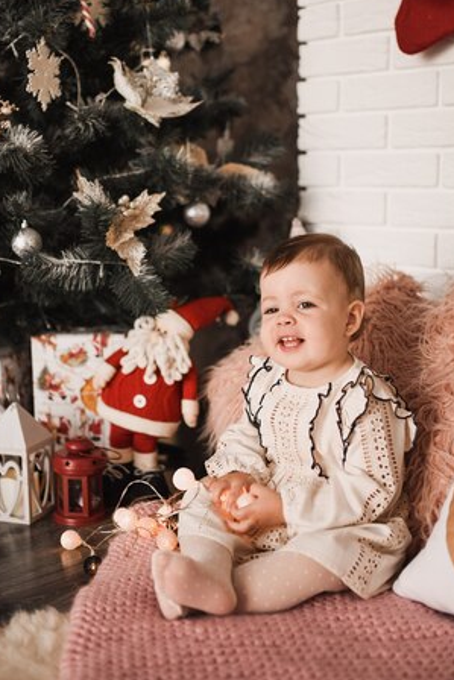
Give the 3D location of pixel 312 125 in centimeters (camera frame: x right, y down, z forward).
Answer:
(25, -64, 271)

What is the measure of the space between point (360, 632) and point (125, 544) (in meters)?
0.56

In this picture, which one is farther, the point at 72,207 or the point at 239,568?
the point at 72,207

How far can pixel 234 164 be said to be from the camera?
2620 mm

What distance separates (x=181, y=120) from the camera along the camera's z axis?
257 cm

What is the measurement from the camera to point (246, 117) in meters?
3.28

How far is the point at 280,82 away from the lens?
321 cm

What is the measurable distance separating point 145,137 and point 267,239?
0.95 meters

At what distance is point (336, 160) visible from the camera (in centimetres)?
266

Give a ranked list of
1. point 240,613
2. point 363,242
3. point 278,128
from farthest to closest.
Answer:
1. point 278,128
2. point 363,242
3. point 240,613

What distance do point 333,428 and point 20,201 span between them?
3.35 feet

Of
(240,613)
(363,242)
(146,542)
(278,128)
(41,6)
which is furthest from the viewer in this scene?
(278,128)

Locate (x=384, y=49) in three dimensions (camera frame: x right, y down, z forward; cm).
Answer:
(44, -80, 250)

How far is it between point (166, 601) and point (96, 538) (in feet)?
2.36

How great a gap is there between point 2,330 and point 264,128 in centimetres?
127

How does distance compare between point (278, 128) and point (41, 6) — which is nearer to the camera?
point (41, 6)

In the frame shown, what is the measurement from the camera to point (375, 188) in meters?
2.58

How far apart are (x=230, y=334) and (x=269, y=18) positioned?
1155mm

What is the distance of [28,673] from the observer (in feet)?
5.05

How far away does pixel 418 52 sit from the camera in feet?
7.77

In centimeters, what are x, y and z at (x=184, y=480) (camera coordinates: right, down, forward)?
(-9, 30, 195)

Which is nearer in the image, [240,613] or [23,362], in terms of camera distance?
[240,613]

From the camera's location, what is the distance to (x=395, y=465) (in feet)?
5.59
